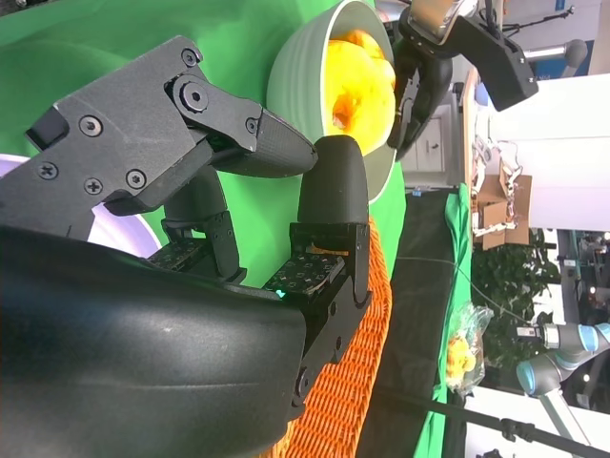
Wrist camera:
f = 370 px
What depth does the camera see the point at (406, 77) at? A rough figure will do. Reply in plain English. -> Depth: 44 cm.
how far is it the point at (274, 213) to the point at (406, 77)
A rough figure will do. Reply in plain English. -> Around 23 cm, point to point.
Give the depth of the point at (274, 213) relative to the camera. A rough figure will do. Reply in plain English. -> I'd say 39 cm.
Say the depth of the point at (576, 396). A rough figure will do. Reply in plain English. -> About 534 cm from the camera.
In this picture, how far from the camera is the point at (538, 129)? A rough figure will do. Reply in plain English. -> 211 cm.
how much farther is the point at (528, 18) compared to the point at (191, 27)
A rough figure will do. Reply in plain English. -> The gap is 328 cm.
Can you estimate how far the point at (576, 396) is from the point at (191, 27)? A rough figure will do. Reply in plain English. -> It's about 694 cm.
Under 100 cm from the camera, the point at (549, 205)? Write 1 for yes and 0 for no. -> 0
